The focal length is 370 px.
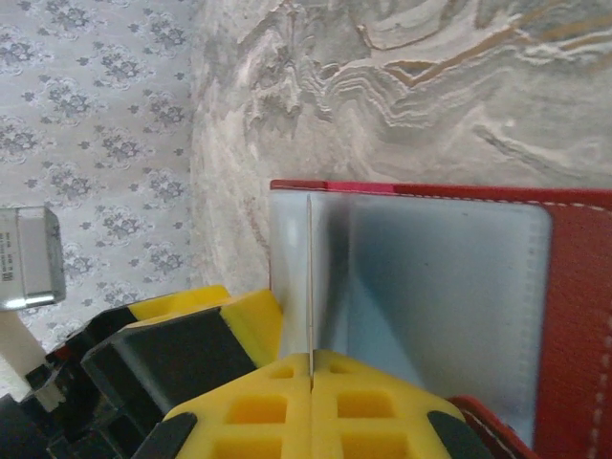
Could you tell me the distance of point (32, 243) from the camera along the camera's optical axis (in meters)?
0.153

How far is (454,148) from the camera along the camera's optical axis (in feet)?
0.293

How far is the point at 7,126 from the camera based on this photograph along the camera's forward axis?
490 mm

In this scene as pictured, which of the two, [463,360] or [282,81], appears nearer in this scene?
[463,360]

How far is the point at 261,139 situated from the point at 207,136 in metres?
0.192

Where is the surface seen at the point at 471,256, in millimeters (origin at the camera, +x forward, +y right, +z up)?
(77, 34, -6)

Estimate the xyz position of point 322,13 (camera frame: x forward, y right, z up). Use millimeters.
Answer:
(152, 6, 88)

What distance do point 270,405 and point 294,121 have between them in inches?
5.47

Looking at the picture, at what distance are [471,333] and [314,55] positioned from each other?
13.1 cm

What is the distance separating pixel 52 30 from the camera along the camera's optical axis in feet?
1.633

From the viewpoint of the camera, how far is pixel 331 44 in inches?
5.75

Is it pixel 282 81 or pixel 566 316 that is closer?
pixel 566 316

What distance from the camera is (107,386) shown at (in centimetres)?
12.1

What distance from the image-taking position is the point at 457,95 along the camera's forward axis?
88mm

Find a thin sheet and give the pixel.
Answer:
[310,276]

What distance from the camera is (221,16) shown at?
1.105 ft

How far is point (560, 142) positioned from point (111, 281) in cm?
61.3

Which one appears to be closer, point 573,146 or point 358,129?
point 573,146

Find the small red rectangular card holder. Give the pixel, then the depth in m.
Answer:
[574, 315], 0.060 m
